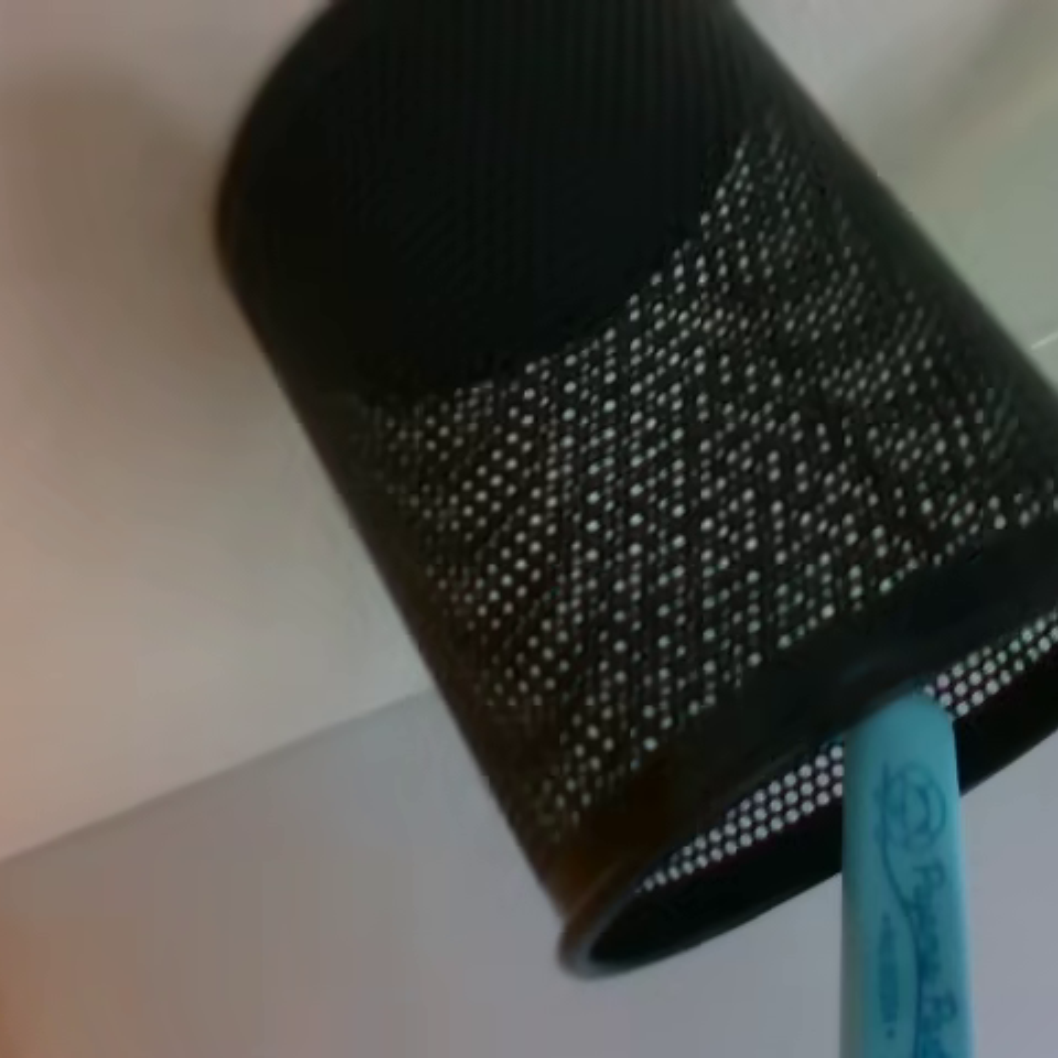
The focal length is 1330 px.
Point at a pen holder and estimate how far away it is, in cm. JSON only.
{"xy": [715, 532], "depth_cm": 12.5}
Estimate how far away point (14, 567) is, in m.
0.212
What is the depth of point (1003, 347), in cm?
13.9
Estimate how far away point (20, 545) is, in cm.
20.9
